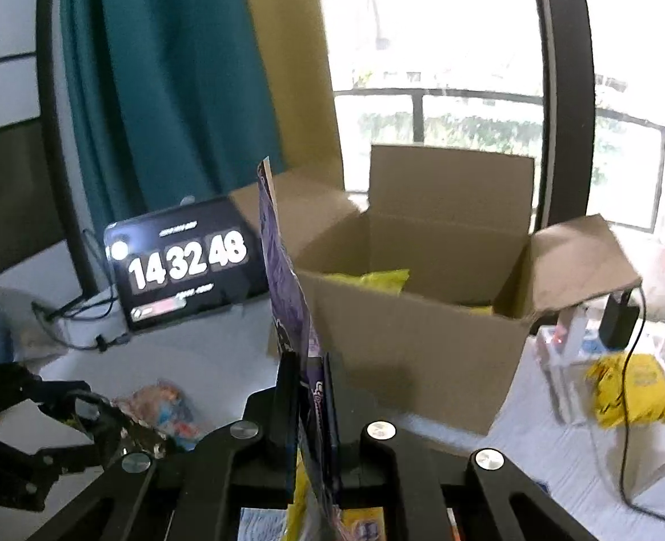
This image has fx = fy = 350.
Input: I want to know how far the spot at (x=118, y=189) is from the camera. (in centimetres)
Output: 58.0 cm
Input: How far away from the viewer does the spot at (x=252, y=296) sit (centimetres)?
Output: 55.1 cm
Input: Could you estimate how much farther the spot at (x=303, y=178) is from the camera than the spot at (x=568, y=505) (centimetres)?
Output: 30.9 cm
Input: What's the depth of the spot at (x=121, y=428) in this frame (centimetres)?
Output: 17.1 cm
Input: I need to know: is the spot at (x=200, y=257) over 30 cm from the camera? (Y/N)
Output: Y
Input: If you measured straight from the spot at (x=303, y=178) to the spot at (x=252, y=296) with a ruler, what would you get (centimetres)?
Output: 20.1 cm
